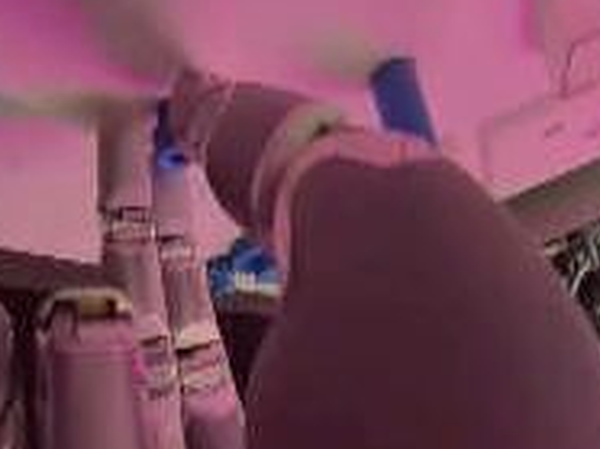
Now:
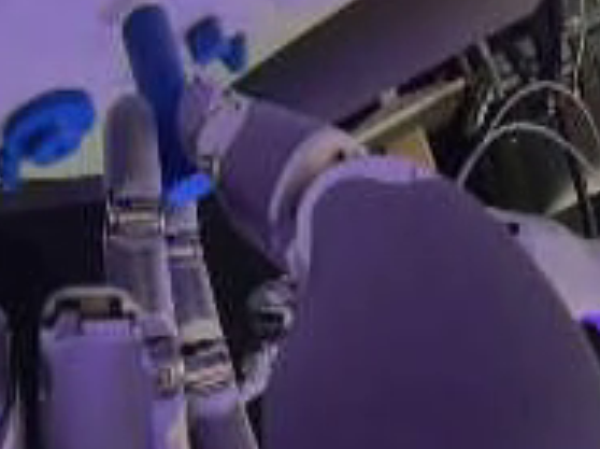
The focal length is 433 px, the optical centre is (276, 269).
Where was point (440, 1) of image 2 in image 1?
[589, 191]
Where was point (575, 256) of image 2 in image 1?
out of view
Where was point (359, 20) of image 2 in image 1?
[529, 204]
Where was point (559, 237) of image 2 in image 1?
out of view
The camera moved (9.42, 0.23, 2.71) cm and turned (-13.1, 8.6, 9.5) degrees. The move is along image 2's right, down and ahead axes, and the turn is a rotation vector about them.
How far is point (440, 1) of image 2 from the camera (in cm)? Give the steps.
Same point in image 1: (589, 191)
Lens distortion: too large to triangulate
Estimated depth ≈ 38.9 cm
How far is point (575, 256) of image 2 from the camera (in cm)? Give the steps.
Same point in image 1: out of view, so can't triangulate
Estimated depth ≈ 39.6 cm
